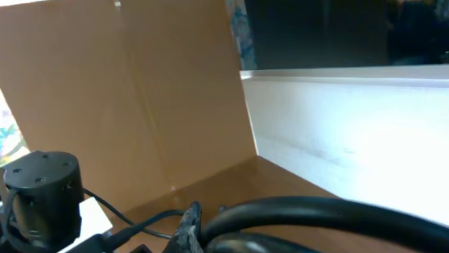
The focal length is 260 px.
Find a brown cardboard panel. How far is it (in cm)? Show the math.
Location: (126, 93)
Endpoints: (14, 116), (239, 77)
Span in the image = sqrt((239 - 14)^2 + (116 - 77)^2) = 228 px
Real span: about 81.7 cm
Depth = focal length * real span / span in the image = 260 * 81.7 / 228 = 93.2 cm
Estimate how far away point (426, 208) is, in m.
0.560
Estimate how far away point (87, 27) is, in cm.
85.6
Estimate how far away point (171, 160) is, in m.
1.062
